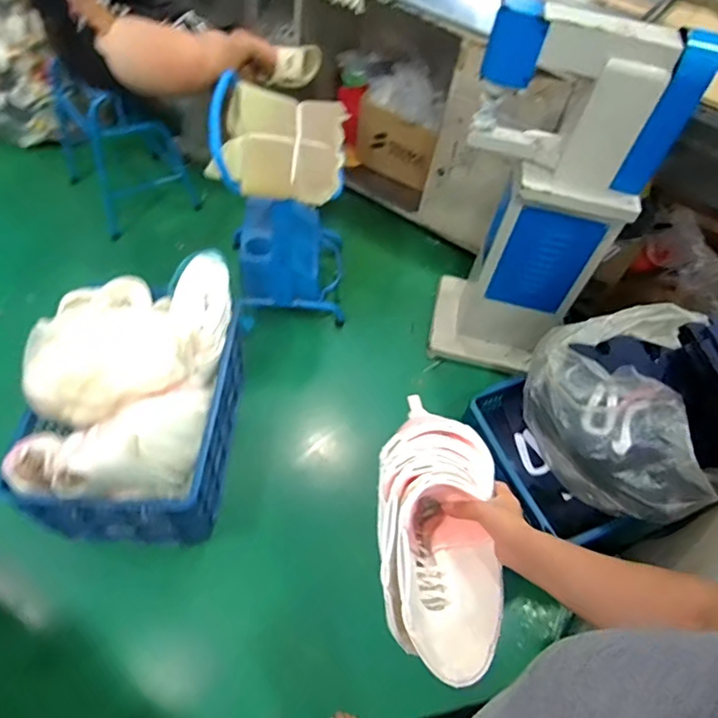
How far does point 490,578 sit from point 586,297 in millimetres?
1445

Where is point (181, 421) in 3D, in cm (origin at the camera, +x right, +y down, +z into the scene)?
(-38.1, 13.5, 112.6)

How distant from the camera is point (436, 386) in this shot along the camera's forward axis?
1.675 m

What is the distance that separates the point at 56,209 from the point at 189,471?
151.7cm

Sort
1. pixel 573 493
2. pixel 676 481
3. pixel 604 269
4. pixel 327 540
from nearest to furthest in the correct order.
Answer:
pixel 676 481
pixel 573 493
pixel 327 540
pixel 604 269

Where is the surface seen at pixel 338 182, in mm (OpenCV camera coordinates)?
(-52, -452, 1344)

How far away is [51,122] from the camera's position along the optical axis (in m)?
1.953

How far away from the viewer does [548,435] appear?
3.945 ft

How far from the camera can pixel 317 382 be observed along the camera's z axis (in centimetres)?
164.9

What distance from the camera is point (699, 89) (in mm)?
1097

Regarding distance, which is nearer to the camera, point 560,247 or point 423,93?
point 560,247

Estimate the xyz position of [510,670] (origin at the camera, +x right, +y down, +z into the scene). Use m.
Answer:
(0.360, 0.738, 1.245)

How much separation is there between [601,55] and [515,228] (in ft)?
1.400

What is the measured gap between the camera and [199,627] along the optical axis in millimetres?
1206

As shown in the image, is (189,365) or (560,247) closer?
(189,365)

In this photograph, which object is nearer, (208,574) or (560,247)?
(208,574)

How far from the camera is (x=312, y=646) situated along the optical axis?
1.221 meters

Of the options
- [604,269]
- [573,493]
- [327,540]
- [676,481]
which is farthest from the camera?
[604,269]

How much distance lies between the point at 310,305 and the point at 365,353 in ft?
0.786

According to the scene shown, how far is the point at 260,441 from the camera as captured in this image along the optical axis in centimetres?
143.3

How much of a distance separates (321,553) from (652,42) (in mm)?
1331

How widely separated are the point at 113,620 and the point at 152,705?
203 mm

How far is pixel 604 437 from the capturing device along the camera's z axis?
1104mm
